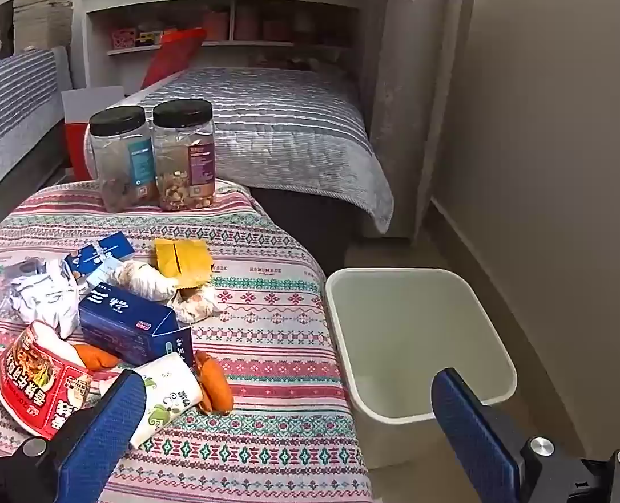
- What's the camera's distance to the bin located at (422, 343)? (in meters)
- It's about 0.553 m away.
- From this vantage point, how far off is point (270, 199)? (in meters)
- Roughly 0.656 m.
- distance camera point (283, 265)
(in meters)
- Approximately 0.469 m.
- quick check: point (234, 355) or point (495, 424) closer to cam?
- That would be point (495, 424).
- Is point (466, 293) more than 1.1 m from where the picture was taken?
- no
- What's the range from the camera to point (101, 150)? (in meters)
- Roughly 0.448 m from the viewpoint.
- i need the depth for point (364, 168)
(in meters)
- Maybe 0.603 m.
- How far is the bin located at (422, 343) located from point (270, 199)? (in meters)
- I'd say 0.377 m.
